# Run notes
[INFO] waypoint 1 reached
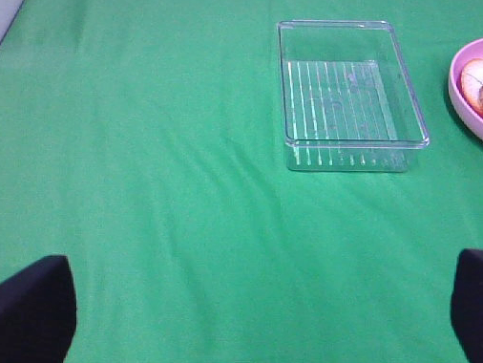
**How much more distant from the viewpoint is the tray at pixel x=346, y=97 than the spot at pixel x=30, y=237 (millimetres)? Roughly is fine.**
roughly 112 mm

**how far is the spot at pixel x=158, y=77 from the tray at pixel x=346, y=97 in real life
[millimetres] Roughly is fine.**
roughly 217 mm

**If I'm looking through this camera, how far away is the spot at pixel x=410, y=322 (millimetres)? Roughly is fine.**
roughly 374 mm

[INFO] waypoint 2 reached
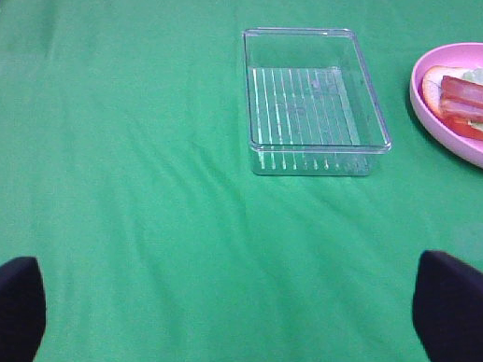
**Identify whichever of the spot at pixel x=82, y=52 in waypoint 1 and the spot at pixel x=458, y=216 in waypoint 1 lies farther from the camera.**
the spot at pixel x=82, y=52 in waypoint 1

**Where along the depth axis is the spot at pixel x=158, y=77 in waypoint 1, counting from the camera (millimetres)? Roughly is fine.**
roughly 548 mm

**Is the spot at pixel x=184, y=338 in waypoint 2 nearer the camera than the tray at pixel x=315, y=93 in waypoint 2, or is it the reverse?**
the spot at pixel x=184, y=338 in waypoint 2

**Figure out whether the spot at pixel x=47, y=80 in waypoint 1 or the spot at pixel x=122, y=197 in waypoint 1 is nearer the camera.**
the spot at pixel x=122, y=197 in waypoint 1

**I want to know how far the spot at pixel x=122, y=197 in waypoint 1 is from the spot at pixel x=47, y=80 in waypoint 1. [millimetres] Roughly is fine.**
roughly 193 mm

